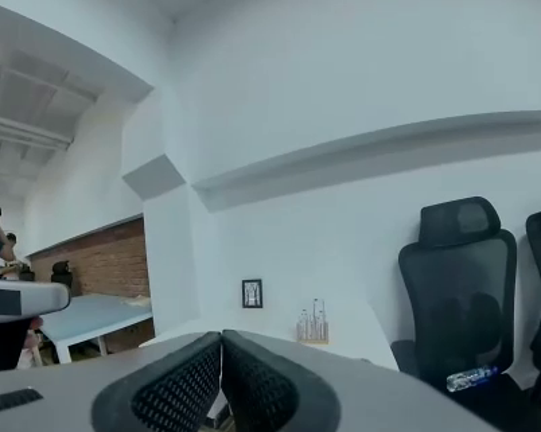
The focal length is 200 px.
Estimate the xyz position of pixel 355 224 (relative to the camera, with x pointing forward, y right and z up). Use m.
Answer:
(0.942, 0.396, -0.034)

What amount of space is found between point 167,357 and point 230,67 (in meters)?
1.370

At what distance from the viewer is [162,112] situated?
95.1cm

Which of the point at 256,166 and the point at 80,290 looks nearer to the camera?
the point at 256,166

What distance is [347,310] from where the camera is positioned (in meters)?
0.838

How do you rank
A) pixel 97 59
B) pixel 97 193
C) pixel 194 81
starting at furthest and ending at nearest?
pixel 97 193 → pixel 194 81 → pixel 97 59

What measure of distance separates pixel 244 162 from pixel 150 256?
80.1 centimetres

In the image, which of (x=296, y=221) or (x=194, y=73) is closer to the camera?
(x=296, y=221)

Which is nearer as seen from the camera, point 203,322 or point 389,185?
point 203,322

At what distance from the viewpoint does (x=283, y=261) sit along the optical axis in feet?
3.356

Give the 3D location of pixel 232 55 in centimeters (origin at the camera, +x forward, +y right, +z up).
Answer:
(106.0, -18.7, 98.1)

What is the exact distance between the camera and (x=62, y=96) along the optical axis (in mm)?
1459

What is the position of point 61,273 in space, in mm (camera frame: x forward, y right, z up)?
(1592, -2490, -688)

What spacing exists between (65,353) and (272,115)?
1.542 metres

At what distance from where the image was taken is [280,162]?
3.260 ft

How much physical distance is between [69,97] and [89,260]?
2052 mm

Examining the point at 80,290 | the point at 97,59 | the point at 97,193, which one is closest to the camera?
the point at 97,59

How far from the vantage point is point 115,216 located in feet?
4.376

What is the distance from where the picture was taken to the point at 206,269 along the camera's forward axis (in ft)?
3.439

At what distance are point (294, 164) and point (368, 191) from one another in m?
0.381

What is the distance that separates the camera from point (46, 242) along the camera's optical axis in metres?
1.910

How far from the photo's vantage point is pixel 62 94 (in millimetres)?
1443

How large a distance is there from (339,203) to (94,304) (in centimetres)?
188.8
